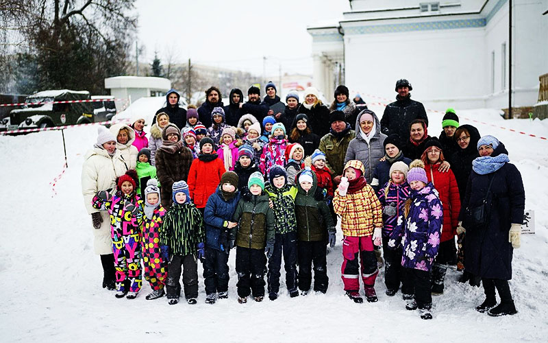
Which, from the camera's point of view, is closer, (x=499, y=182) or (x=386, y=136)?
(x=499, y=182)

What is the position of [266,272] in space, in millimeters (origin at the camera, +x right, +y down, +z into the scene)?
(-92, 1298, 5367)

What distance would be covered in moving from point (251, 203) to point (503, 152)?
2.80 m

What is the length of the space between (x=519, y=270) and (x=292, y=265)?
2.82 m

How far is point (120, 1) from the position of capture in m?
27.7

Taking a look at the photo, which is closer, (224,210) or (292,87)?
(224,210)

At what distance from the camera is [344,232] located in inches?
191

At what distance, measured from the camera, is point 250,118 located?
684cm

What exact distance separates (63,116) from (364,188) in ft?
49.2

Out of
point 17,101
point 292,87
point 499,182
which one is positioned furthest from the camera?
point 292,87

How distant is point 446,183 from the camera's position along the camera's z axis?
4.77 meters

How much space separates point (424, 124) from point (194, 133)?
10.9ft

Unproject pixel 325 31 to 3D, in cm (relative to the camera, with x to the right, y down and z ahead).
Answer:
(303, -828, 2481)

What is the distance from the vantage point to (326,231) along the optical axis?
5.03 m

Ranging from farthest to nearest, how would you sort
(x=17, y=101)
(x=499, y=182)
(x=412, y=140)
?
1. (x=17, y=101)
2. (x=412, y=140)
3. (x=499, y=182)

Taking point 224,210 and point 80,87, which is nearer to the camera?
point 224,210

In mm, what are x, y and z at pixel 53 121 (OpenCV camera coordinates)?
(-8467, -1903, 16016)

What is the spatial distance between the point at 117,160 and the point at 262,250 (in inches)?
91.2

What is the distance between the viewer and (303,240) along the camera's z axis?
4984 mm

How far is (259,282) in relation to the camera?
16.0 ft

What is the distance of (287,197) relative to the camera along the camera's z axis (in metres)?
5.00

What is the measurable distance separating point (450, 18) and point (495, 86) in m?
4.12

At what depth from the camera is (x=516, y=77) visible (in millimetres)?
15234
